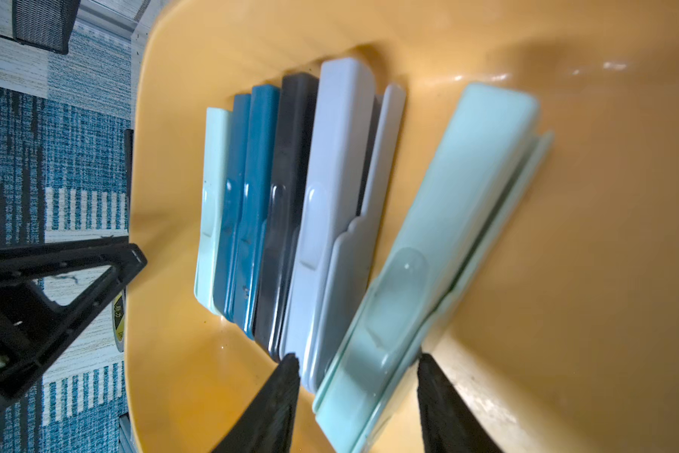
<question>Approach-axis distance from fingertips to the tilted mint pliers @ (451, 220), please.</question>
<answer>8 millimetres</answer>
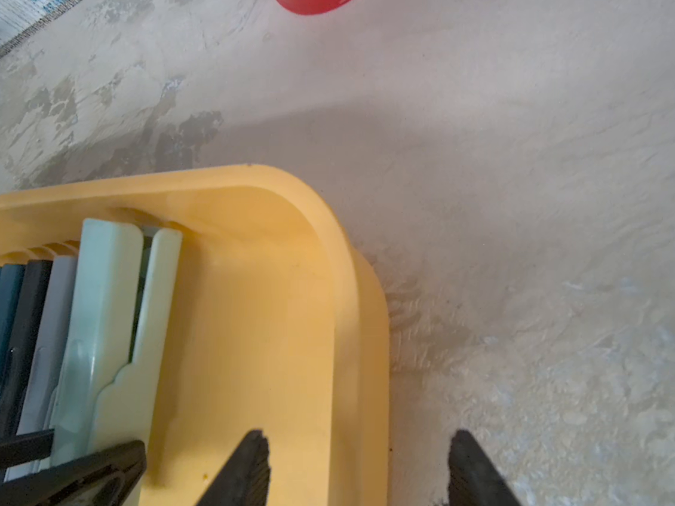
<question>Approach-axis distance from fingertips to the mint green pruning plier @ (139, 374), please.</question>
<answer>85 millimetres</answer>
